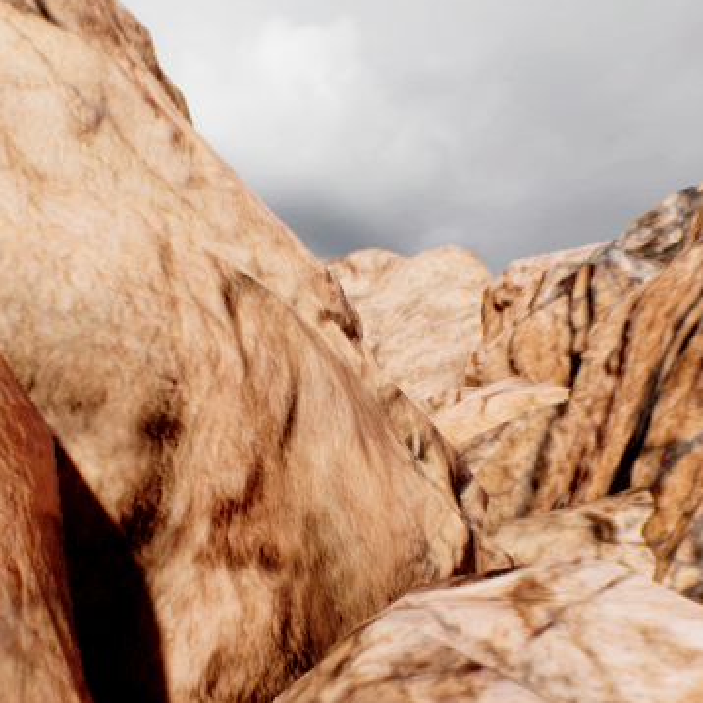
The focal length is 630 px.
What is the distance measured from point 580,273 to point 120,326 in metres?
29.0

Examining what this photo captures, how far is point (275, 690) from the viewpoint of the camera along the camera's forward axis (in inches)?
199

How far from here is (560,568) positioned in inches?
254

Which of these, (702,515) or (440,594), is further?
(702,515)

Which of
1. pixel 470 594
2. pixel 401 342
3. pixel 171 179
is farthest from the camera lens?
pixel 401 342

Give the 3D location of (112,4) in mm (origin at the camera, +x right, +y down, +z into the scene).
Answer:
(-4254, -6018, 11597)

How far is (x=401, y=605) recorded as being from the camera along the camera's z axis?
571cm

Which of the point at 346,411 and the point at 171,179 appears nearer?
the point at 346,411

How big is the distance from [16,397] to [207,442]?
2067 mm

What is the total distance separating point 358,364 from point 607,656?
5.48 meters

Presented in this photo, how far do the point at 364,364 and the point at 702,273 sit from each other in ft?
41.5

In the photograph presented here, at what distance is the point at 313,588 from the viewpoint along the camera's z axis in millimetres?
5705

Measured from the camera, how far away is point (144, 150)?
795 centimetres

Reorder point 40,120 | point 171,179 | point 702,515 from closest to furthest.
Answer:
point 40,120, point 171,179, point 702,515

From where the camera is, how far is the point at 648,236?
3066 cm

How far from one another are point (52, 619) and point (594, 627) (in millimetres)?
4050

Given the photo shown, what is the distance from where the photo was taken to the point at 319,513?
6326 mm

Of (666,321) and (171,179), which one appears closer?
(171,179)

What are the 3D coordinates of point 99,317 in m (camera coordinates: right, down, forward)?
(-2.16, -0.28, 5.26)

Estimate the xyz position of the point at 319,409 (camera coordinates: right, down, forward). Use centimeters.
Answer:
(-37, 65, 677)

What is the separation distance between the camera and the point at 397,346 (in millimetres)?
42338

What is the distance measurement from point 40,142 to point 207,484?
4122mm

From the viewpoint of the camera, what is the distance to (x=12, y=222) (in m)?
5.41
